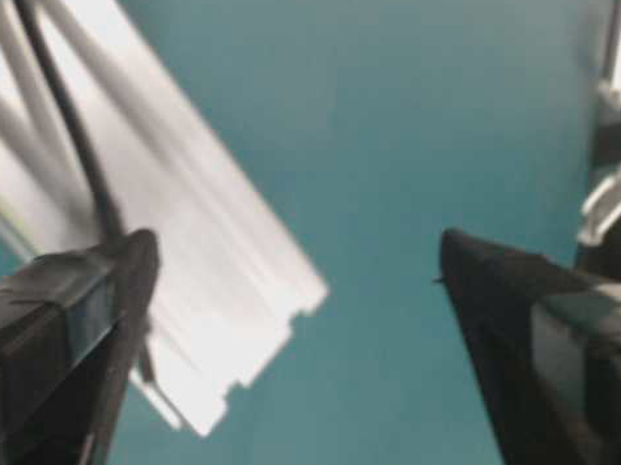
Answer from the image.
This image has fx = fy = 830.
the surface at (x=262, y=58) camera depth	0.285 m.
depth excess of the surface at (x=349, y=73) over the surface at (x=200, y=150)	0.063 m.
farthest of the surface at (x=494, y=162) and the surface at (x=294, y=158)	The surface at (x=494, y=162).
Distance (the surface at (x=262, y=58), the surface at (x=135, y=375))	0.115 m.
